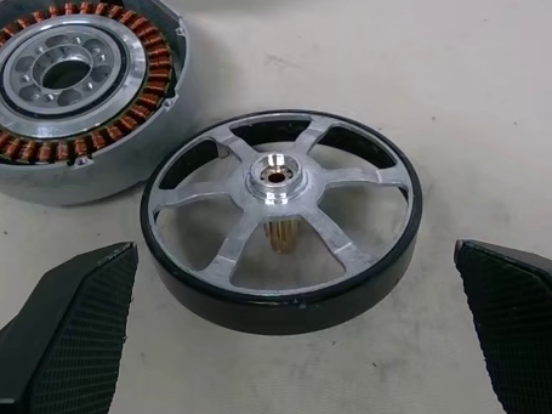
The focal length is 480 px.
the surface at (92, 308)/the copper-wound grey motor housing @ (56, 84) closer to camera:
The surface at (92, 308).
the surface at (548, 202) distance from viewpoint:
17 cm.
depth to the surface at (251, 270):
16 cm.
